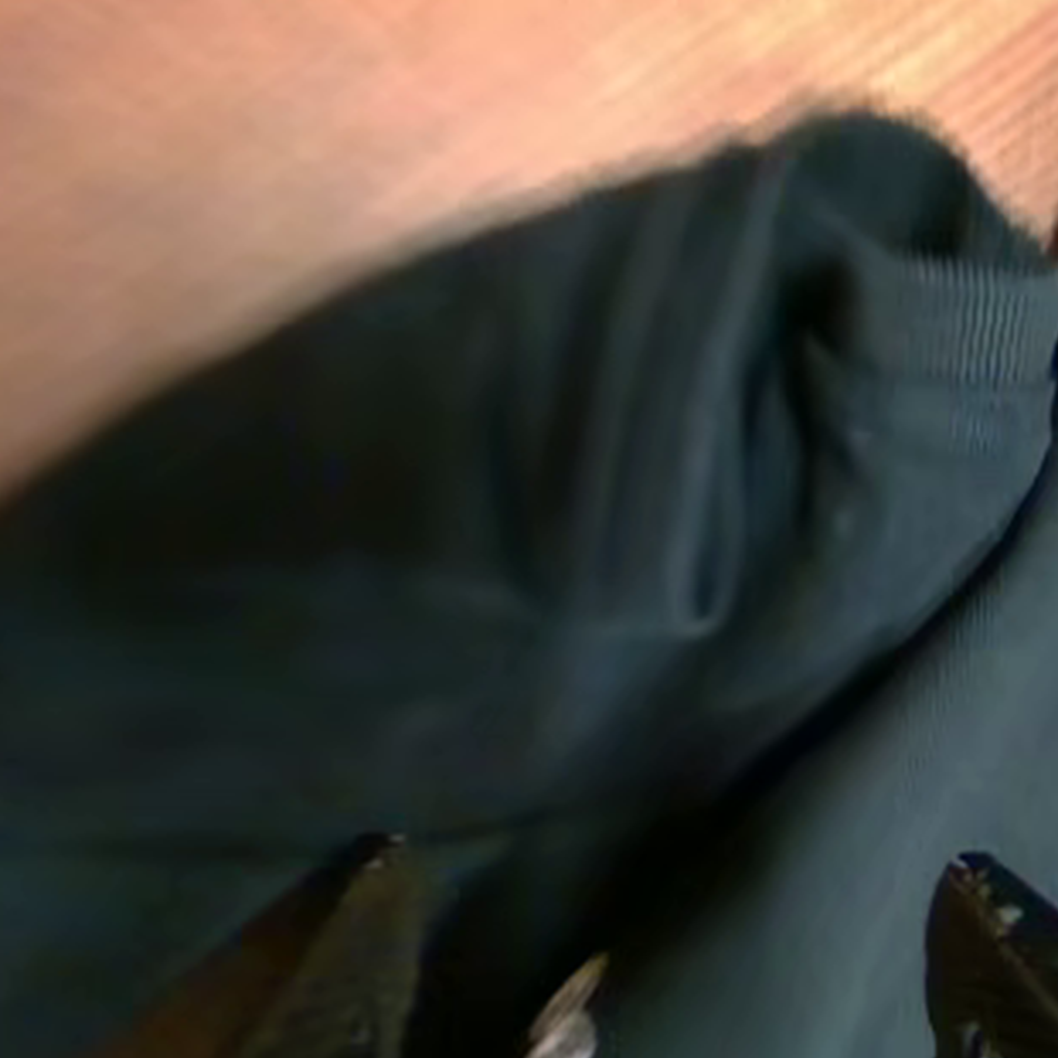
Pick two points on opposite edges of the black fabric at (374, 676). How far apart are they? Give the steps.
Physical size: about 11.2 cm
Endpoints: (181, 386), (566, 964)
Size in pixels = sqrt((566 - 181)^2 + (964 - 386)^2) = 694 px
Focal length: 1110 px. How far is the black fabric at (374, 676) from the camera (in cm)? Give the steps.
Depth = focal length * physical size / size in pixels = 1110 * 11.2 / 694 = 17.9 cm
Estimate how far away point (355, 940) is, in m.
0.080
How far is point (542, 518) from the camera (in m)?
0.174
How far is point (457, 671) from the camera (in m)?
0.178
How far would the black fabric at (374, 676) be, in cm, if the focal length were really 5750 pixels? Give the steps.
Depth = focal length * physical size / size in pixels = 5750 * 11.2 / 694 = 92.8 cm
